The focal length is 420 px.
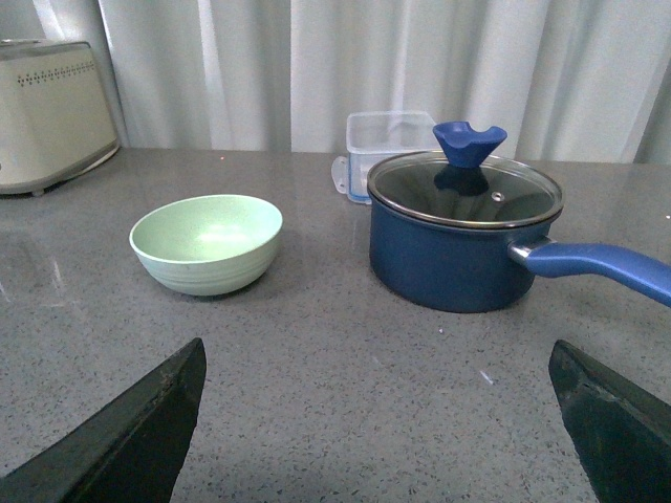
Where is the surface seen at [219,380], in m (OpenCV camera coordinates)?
(-0.080, 0.086, 0.288)

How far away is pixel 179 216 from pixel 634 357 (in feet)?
1.336

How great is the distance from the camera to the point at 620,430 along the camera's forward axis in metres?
0.078

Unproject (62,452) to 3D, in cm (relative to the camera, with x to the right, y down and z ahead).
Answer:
(-4.2, 3.0, 6.4)

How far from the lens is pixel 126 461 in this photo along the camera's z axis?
68 millimetres

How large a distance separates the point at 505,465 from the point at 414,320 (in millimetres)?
132

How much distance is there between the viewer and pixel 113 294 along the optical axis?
376mm

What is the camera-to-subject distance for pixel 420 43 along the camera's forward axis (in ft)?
2.062

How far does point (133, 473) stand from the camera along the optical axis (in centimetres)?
7.0

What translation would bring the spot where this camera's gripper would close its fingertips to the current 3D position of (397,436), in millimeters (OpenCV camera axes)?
(29, 86, 150)

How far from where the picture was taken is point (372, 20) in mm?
631

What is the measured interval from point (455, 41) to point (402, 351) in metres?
0.532

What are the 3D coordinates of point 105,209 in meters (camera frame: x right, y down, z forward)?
(-0.300, -0.062, 0.540)

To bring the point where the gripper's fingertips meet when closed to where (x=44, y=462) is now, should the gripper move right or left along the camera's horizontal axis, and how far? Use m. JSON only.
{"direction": "left", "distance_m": 0.051}

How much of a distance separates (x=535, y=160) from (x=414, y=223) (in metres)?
0.503

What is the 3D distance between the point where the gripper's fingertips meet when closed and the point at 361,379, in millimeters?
199

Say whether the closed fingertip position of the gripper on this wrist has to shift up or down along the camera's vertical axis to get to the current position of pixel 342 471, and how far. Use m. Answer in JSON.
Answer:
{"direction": "down", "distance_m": 0.097}

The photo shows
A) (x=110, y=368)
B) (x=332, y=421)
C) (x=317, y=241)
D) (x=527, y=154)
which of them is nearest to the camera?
(x=332, y=421)

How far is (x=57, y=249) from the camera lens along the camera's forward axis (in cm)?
44.9

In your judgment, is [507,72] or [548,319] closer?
[548,319]

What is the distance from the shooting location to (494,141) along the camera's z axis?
0.326 m

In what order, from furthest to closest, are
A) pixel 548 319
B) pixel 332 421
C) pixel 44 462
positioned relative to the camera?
1. pixel 548 319
2. pixel 332 421
3. pixel 44 462

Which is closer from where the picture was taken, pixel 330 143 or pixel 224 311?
pixel 224 311

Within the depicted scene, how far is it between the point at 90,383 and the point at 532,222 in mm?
334

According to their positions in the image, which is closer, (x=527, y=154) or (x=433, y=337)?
(x=433, y=337)

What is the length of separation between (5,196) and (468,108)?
709mm

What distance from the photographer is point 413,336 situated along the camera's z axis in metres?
0.326
